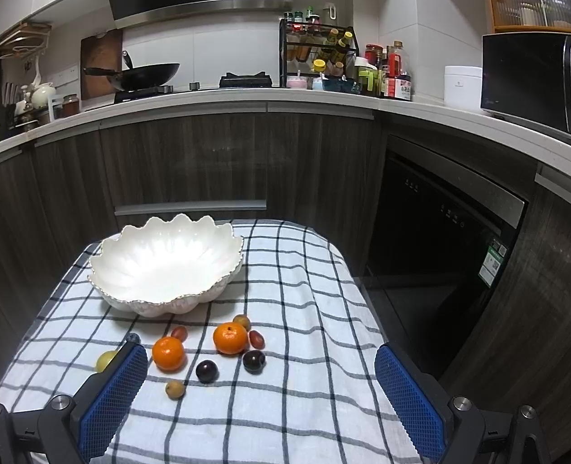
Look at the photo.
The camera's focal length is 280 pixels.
Q1. Distance between the white scalloped bowl at pixel <166, 263> and the checked cloth at pixel <257, 437> please
A1. 15.4in

Q2. Need depth of the spot at <341, 364> from the camera.
A2. 12.5in

Q3. Farther one, the checked cloth at pixel <257, 437> or the dishwasher at pixel <438, 238>?
A3. the dishwasher

Q4. Which sits in front relative to the camera, the white scalloped bowl at pixel <166, 263> or the spot at <433, 333>?
A4. the white scalloped bowl at pixel <166, 263>

